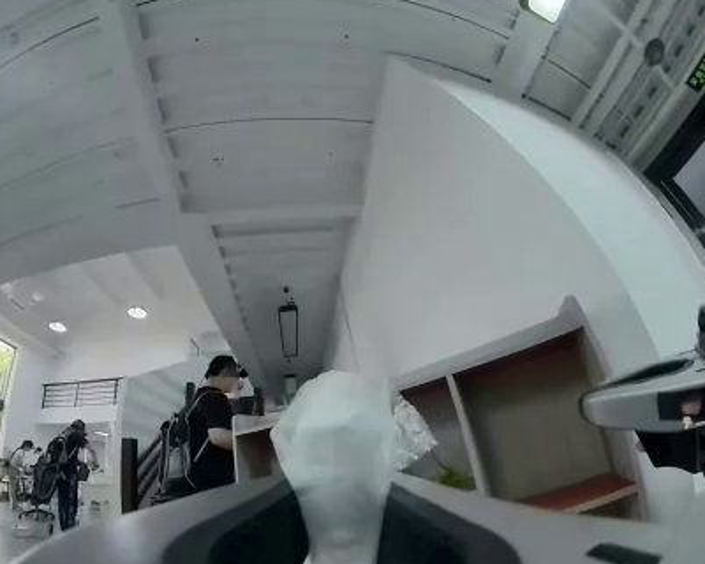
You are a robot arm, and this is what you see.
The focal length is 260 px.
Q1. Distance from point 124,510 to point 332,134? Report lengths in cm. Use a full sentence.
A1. The segment joining point 332,134 and point 124,510 has a length of 393.9cm.

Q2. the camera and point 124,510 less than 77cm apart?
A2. no

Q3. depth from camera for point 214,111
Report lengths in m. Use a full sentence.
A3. Relative to the camera, point 214,111 sits at a depth of 1.348m.

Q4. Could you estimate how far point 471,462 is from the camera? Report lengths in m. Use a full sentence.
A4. The range from the camera to point 471,462 is 0.357m.

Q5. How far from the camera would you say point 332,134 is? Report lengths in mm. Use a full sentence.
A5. Along the camera's viewing axis, point 332,134 is 1655mm out.

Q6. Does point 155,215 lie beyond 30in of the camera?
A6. yes

